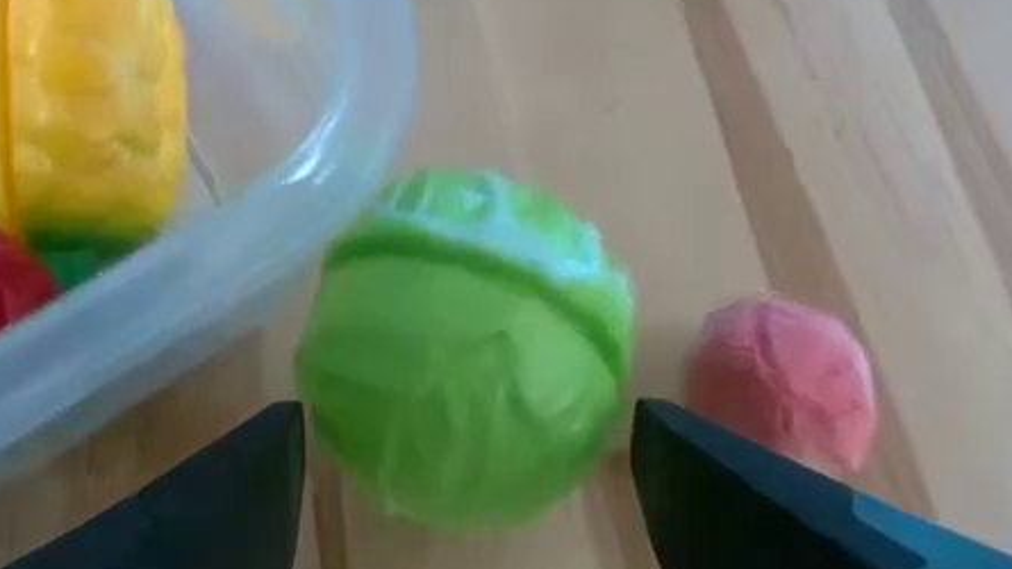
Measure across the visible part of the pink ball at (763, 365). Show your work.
True span ≈ 3.1 cm
Endpoints: (696, 337), (878, 415)
Apparent span = sqrt((878 - 696)^2 + (415 - 337)^2) = 198 px
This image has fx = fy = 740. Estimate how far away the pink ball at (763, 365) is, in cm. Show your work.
Depth = focal length * true span / apparent span = 740 * 3.1 / 198 = 11.6 cm
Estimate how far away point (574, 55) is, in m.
0.156
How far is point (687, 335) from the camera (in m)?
0.139
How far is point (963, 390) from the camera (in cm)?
13.6
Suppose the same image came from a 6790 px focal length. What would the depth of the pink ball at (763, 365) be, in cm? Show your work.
Depth = focal length * true span / apparent span = 6790 * 3.1 / 198 = 106.3 cm
